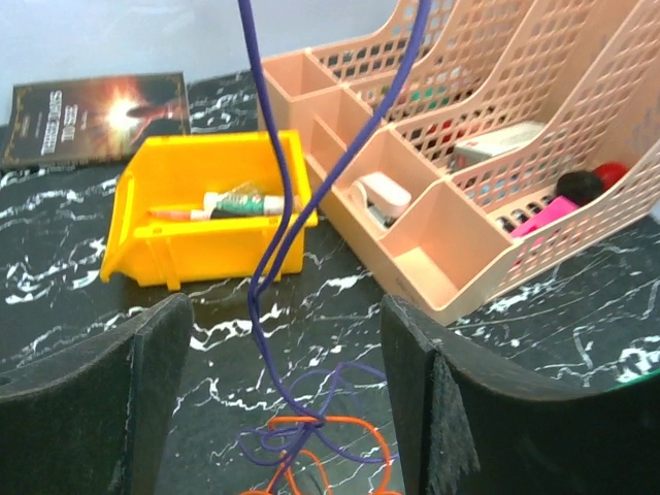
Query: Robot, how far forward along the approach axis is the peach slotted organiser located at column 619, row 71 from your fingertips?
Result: approx. 11.6 inches
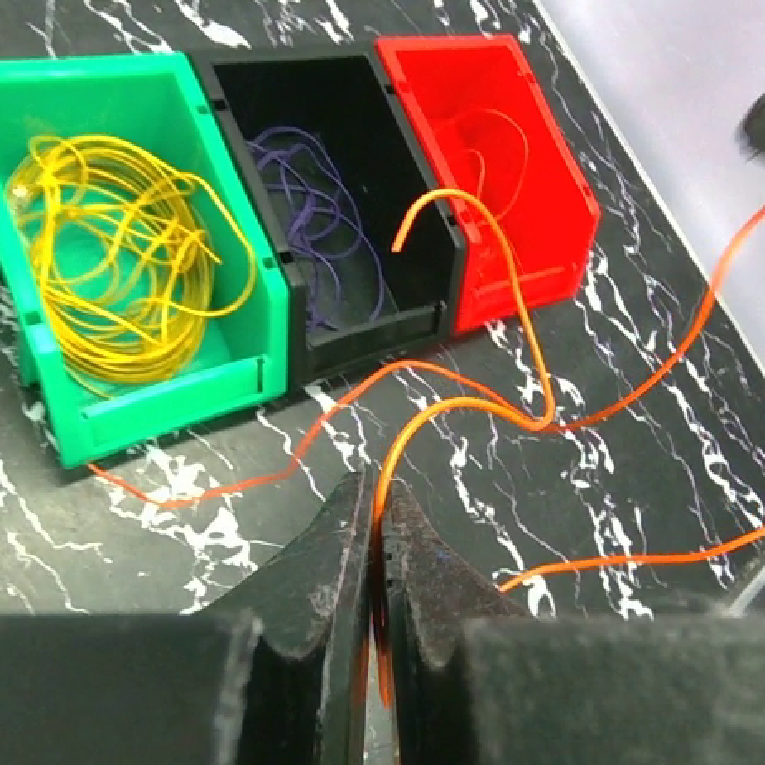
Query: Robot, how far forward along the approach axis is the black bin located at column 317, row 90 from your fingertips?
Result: approx. 13.8 inches
